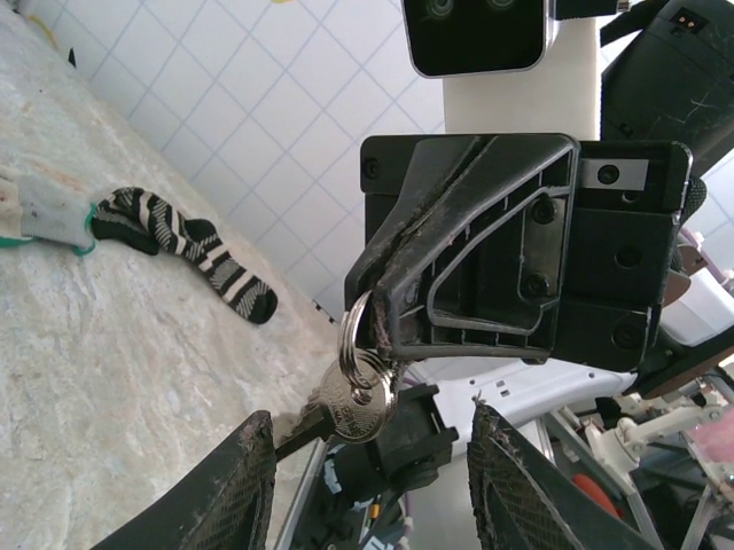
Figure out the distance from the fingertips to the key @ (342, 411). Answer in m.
0.013m

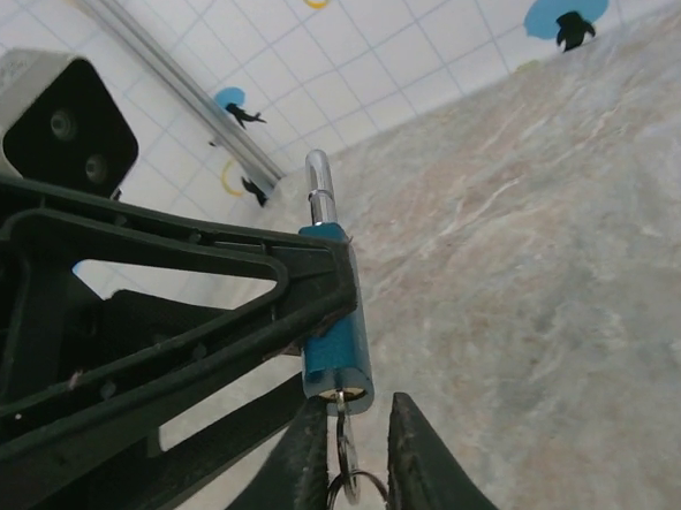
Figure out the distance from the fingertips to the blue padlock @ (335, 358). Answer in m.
0.016m

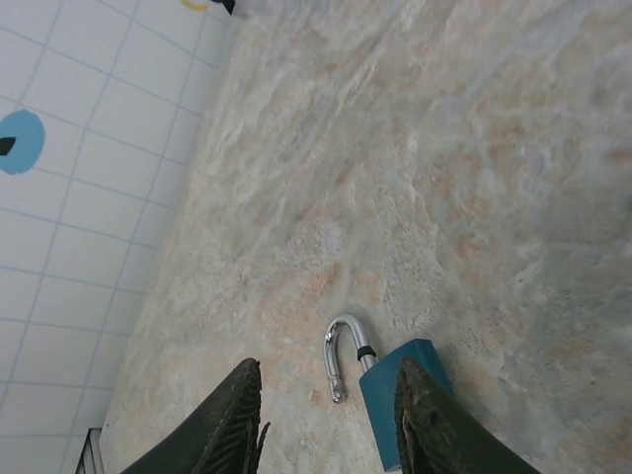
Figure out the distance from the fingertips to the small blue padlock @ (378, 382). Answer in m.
0.059m

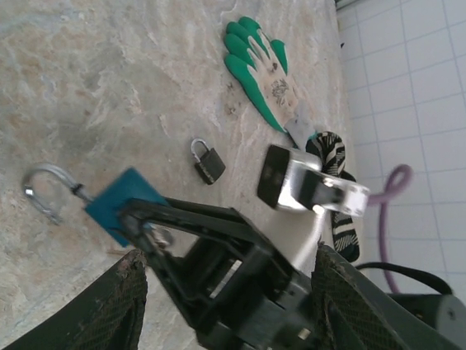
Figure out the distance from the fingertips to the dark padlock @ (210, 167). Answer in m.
0.261m

